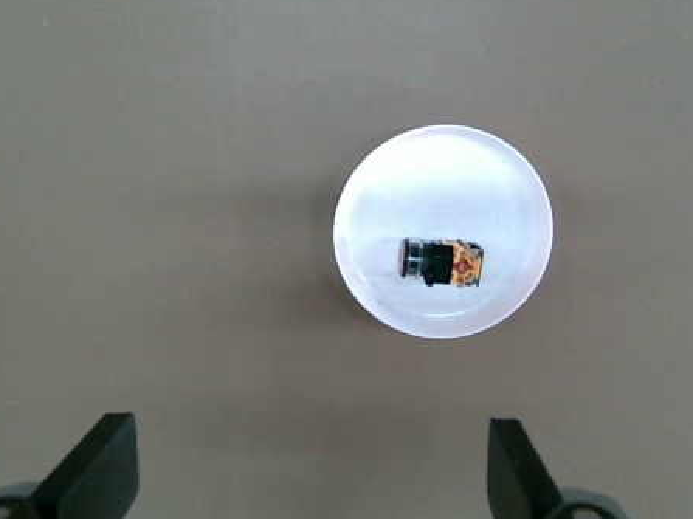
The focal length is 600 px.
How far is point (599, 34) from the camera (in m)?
0.491
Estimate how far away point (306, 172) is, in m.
0.517
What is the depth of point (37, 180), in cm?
52.1
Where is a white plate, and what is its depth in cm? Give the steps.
Location: (437, 182)
Opposite edges: (334, 231), (552, 231)
Size in pixels = 552 - 334 = 218 px
Real size ≈ 18.5 cm
Distance from the camera = focal length × real size / size in pixels = 600 × 18.5 / 218 = 50.9 cm
